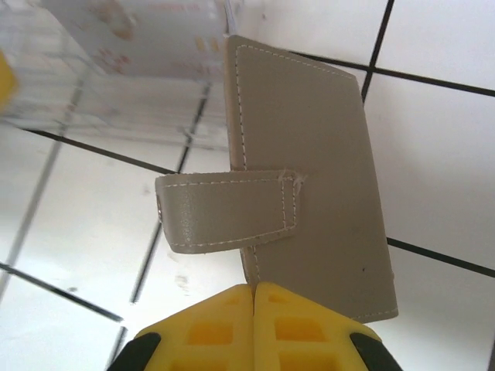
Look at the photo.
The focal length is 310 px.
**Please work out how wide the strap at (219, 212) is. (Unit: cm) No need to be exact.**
2 cm

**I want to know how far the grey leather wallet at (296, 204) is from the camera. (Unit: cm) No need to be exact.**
10 cm

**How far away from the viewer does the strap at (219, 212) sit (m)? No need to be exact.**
0.08 m

